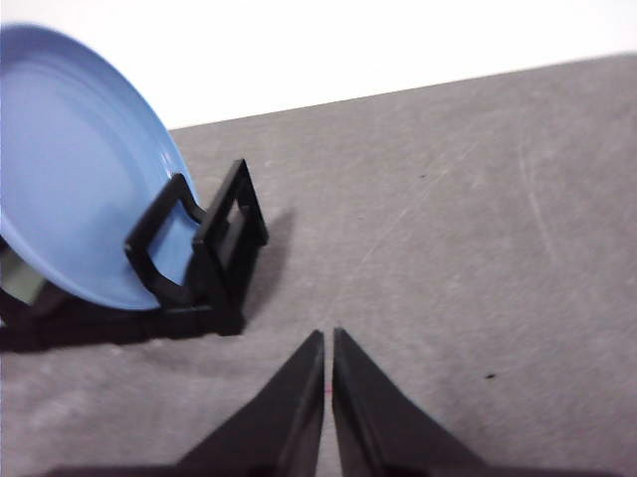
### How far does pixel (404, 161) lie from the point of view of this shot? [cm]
Approx. 48.6 centimetres.

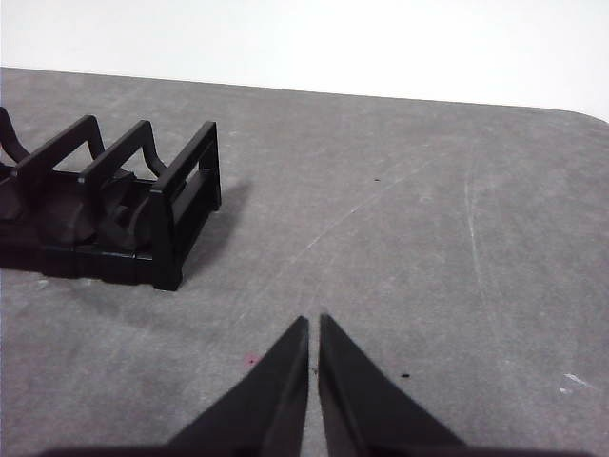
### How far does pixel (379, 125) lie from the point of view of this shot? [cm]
Approx. 59.2 centimetres.

